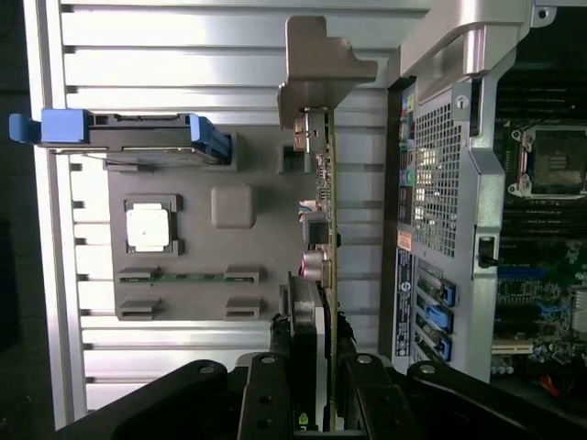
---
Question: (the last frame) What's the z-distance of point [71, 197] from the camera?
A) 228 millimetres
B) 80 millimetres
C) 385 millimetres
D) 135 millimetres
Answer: C

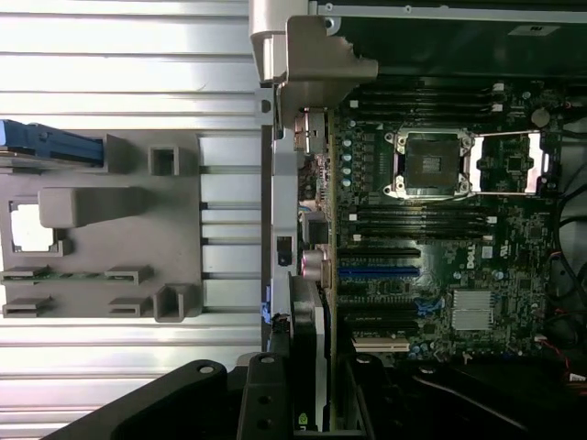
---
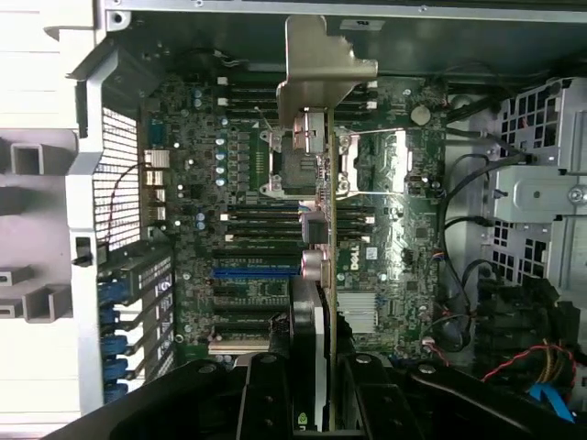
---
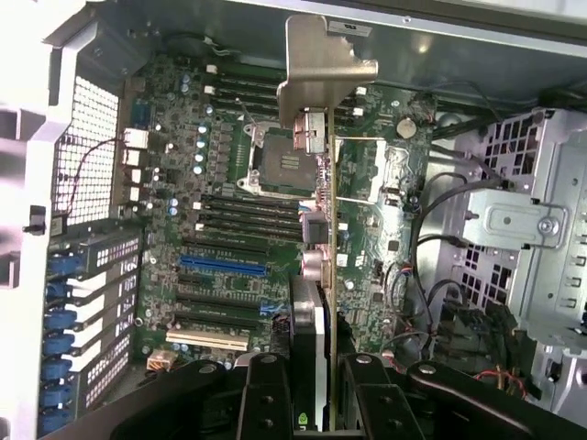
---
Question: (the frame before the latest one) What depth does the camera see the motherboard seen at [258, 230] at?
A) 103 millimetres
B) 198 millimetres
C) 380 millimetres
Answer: C

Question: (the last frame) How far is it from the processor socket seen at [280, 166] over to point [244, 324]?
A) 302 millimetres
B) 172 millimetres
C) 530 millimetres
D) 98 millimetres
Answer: B

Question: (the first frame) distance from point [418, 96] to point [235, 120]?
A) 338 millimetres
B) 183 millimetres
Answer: B

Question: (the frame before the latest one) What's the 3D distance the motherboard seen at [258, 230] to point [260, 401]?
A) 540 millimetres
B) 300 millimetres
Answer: B

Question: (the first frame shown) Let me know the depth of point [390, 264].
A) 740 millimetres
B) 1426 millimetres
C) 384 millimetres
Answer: C

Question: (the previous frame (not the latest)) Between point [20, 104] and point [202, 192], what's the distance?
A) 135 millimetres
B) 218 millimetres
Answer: B

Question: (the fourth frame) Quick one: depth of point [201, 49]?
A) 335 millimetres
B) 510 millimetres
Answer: A

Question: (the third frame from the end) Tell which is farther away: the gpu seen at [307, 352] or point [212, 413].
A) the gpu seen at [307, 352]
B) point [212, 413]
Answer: A

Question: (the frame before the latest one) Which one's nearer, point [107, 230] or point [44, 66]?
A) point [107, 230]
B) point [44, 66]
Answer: A

